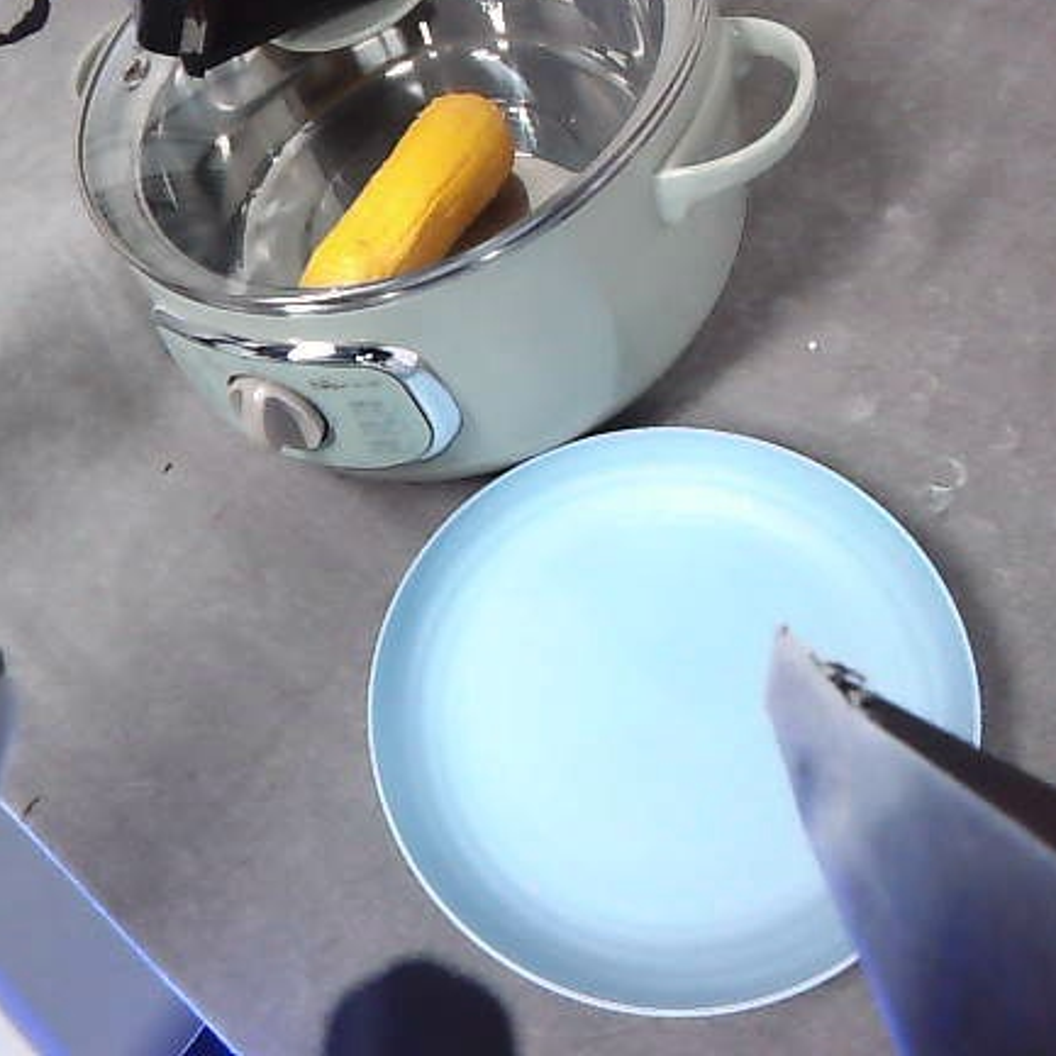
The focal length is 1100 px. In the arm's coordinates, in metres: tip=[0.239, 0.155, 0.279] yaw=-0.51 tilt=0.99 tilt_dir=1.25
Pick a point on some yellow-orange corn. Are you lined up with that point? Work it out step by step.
Yellow-orange corn: pixel (413, 191)
Where the gripper would land, going straight down: (618, 998)
Error right in the image ≈ -0.042 m
Error up in the image ≈ 0.279 m
Image right, in the arm's axes = (cos(yaw), sin(yaw)) = (cos(-0.51), sin(-0.51)) = (0.873, -0.488)
Image up, in the arm's axes = (-sin(yaw), cos(yaw)) = (0.488, 0.873)
Move = error right × image right + error up × image up = -0.042 × (0.873, -0.488) + 0.279 × (0.488, 0.873) = (0.099, 0.264) m
Goal = tip + move = (0.239, 0.155) + (0.099, 0.264) = (0.338, 0.419) m
Length of the move = √(0.099² + 0.264²) = 0.282 m
Lined up (within 0.02 m)? 0.282 ≥ 0.02, so no
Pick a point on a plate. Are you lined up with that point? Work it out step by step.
Plate: pixel (676, 715)
Where the gripper would land, going straight down: (618, 998)
Error right in the image ≈ 0.028 m
Error up in the image ≈ 0.089 m
Image right, in the arm's axes = (cos(yaw), sin(yaw)) = (cos(-0.51), sin(-0.51)) = (0.873, -0.488)
Image up, in the arm's axes = (-sin(yaw), cos(yaw)) = (0.488, 0.873)
Move = error right × image right + error up × image up = 0.028 × (0.873, -0.488) + 0.089 × (0.488, 0.873) = (0.068, 0.064) m
Goal = tip + move = (0.239, 0.155) + (0.068, 0.064) = (0.307, 0.219) m
Length of the move = √(0.068² + 0.064²) = 0.093 m
Lined up (within 0.02 m)? 0.093 ≥ 0.02, so no
